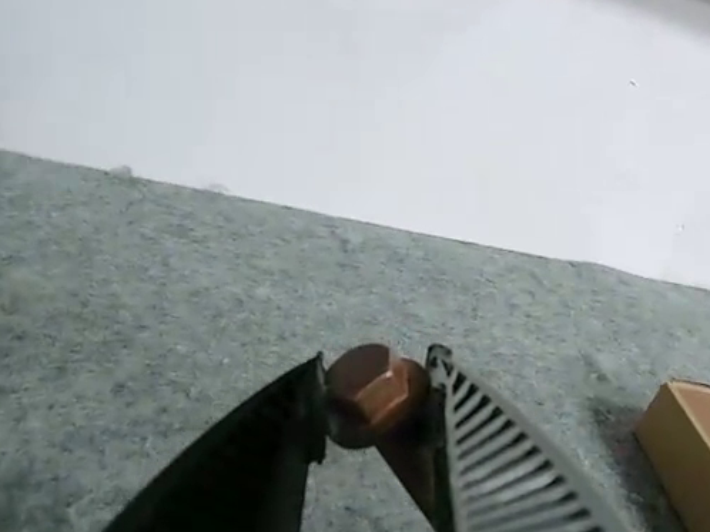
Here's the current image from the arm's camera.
- How far is point x=608, y=180 from me, looking through this camera? Roughly is fine.
- I'd say 51 centimetres.
- Tell me the distance between the camera and point x=86, y=455. Roughly is fine.
- 25 centimetres from the camera.
- How far from the camera would you say point x=150, y=184 is? Roughly is fine.
- Maybe 43 centimetres.
- I'm wondering how far point x=687, y=9 is from point x=150, y=184. Roughly is fine.
- roughly 39 centimetres
